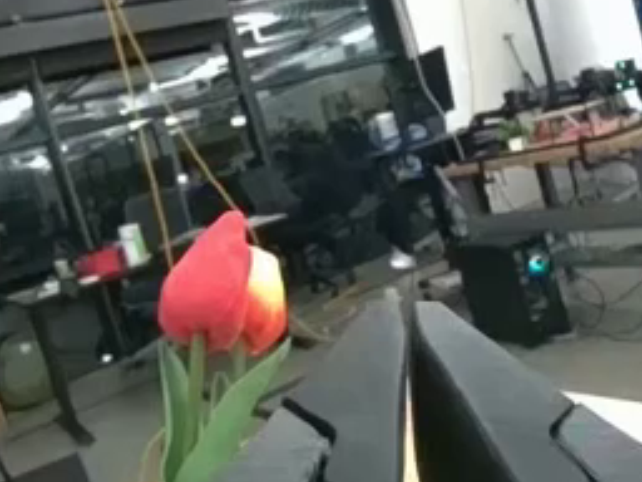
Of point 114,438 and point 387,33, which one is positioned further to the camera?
point 387,33

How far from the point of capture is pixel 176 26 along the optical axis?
4843 mm

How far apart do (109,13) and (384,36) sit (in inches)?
69.25

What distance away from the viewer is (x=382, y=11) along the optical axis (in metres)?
5.30

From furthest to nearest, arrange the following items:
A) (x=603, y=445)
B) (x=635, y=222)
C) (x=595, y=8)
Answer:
(x=595, y=8) → (x=635, y=222) → (x=603, y=445)

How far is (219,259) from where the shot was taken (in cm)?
28.4

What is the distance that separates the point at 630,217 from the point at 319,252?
7.495ft

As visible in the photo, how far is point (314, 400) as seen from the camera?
0.251 feet

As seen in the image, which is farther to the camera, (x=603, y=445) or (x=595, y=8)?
(x=595, y=8)

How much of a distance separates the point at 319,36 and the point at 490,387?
5.29 m

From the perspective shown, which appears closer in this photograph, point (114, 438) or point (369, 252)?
point (114, 438)

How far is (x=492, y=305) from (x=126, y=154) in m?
2.30

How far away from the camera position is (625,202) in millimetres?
3413

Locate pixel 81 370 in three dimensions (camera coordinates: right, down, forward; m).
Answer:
(-1.358, 0.730, 4.705)

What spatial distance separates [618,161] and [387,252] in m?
1.96

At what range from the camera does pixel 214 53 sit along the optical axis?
4.93 metres

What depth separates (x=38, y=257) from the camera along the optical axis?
15.126ft

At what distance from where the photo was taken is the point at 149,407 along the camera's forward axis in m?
4.38

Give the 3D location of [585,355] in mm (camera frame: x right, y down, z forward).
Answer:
(1098, 470, 3358)

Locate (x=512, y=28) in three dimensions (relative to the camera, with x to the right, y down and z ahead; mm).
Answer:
(1209, -1334, 5024)

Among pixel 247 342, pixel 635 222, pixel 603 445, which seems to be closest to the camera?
pixel 603 445

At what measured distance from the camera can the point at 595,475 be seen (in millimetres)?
61

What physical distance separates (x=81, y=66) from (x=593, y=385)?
3.28m
